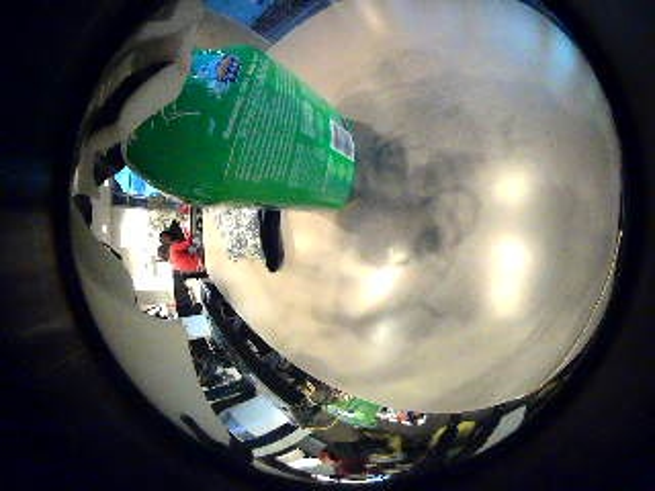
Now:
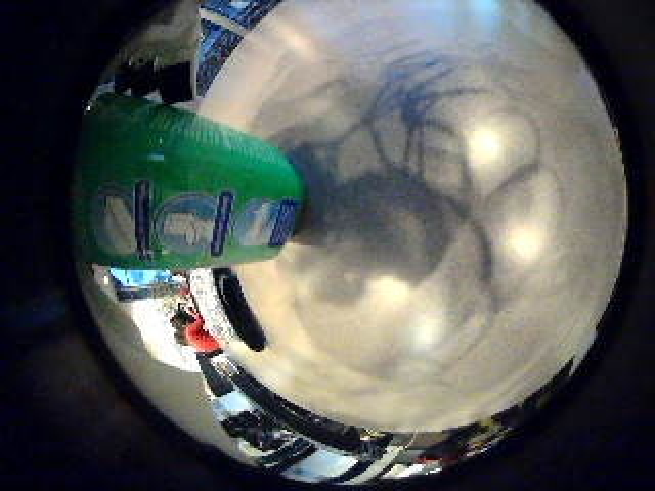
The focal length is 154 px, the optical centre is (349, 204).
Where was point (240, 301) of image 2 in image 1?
[274, 225]
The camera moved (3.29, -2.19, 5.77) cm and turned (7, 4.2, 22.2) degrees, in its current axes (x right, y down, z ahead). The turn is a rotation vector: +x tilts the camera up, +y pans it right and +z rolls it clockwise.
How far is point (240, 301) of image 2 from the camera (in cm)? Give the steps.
Match in image 1: (274, 225)
Lens distortion: too large to triangulate
Depth: about 14.6 cm
